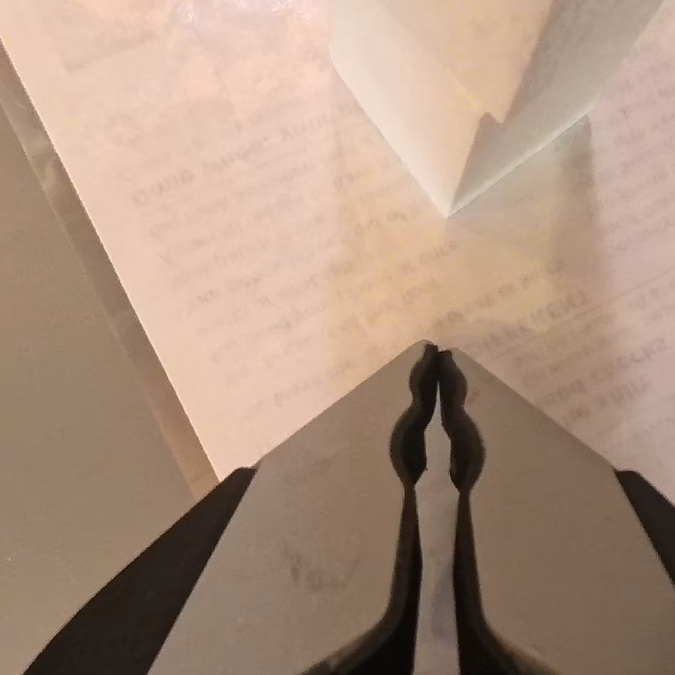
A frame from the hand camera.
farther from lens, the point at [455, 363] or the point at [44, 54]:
The point at [44, 54]
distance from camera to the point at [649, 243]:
0.148 meters
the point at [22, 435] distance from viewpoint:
0.156 meters
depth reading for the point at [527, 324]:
0.148 meters
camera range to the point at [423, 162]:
0.148 meters
